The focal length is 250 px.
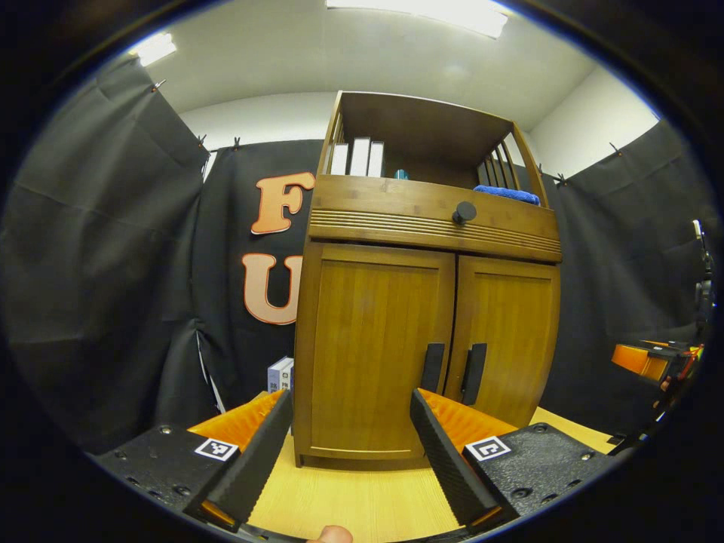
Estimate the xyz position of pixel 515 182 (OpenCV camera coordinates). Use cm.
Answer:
(46.7, -30.7, 57.7)

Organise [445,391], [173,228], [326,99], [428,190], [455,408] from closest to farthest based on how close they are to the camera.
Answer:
1. [455,408]
2. [445,391]
3. [428,190]
4. [173,228]
5. [326,99]

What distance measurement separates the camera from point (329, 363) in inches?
15.79

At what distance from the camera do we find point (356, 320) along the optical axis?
16.26 inches

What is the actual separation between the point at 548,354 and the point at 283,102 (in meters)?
1.901

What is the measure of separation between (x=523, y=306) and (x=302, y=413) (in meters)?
0.513

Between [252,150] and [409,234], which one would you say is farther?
[252,150]

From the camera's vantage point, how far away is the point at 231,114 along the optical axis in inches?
43.93

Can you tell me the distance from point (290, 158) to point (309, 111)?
1.565 ft

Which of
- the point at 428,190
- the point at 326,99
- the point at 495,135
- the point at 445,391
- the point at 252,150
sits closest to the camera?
the point at 445,391

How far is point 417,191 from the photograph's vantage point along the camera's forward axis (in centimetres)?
44.8

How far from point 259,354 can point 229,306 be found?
0.277 metres

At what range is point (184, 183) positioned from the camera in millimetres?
782

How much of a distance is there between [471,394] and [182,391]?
1.007 m

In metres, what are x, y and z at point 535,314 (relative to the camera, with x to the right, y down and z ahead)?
(0.380, 0.105, 0.423)

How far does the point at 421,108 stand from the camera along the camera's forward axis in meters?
0.600

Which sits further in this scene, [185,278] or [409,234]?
[185,278]

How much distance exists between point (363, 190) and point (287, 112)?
47.96 inches

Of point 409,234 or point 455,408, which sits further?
point 409,234

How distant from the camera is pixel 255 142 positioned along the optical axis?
1.068 m

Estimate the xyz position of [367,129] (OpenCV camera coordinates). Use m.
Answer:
(0.027, -0.585, 0.736)

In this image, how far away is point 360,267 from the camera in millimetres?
423

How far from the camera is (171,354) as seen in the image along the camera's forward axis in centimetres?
66.5
